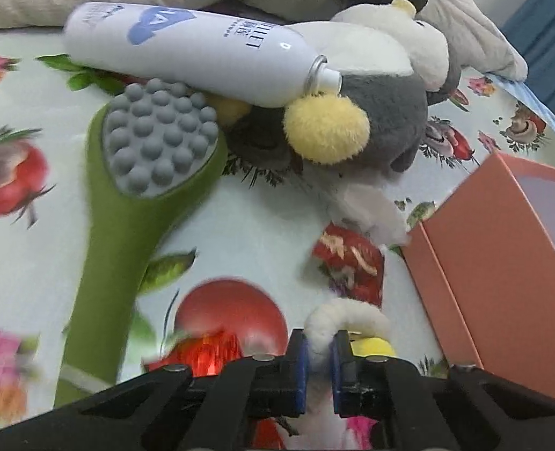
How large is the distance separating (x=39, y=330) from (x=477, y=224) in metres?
0.29

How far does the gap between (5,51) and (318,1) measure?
0.36m

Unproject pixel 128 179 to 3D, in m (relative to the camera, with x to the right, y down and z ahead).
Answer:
(-0.088, -0.028, 0.224)

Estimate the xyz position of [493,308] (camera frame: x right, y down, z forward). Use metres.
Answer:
(0.149, 0.057, 0.245)

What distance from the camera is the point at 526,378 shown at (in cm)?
21.3

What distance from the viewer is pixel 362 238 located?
11.22 inches

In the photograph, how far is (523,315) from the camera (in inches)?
8.78

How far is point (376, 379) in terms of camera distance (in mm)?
98

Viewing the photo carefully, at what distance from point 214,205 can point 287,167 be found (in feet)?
0.27

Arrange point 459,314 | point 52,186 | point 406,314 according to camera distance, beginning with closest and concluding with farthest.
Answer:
point 52,186 < point 459,314 < point 406,314

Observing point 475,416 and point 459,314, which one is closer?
point 475,416

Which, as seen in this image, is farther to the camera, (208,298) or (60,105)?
(60,105)

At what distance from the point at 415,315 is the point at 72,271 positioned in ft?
0.82

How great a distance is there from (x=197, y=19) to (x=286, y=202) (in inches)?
6.15

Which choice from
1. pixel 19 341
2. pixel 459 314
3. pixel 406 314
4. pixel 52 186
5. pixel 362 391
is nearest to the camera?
pixel 362 391

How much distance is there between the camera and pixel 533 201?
0.32 meters

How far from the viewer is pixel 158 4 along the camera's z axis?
360 millimetres

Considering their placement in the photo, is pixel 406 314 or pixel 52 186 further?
pixel 406 314

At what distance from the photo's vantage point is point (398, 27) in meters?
0.36

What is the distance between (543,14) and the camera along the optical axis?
1.79 metres

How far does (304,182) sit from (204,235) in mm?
106

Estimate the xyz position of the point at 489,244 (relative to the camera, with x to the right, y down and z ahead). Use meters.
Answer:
(0.147, 0.012, 0.253)

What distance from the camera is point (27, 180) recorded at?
238mm
